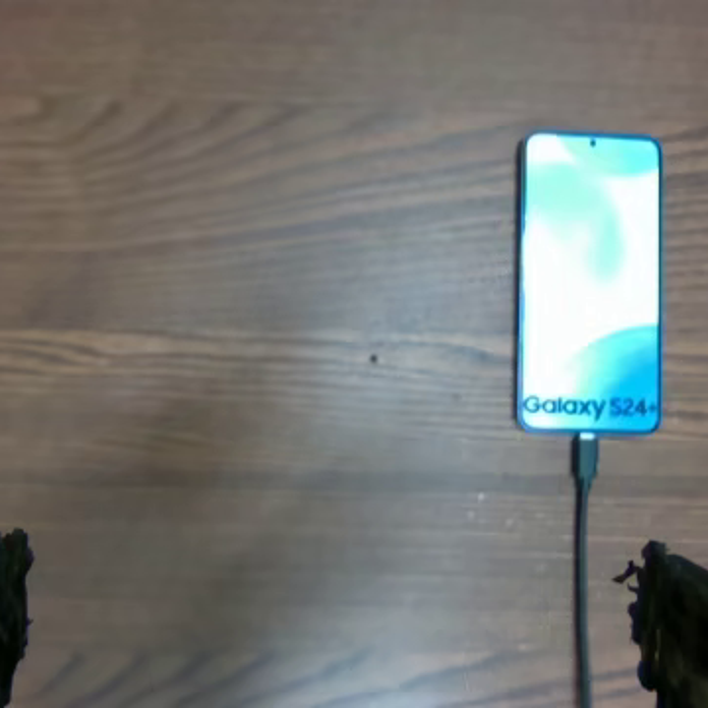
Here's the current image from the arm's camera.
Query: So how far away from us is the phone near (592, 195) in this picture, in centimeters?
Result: It's 33.2 centimeters away.
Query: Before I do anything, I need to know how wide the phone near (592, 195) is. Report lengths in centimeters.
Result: I'd estimate 7.4 centimeters.
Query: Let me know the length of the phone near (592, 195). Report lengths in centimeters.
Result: I'd put the phone near (592, 195) at 15.5 centimeters.
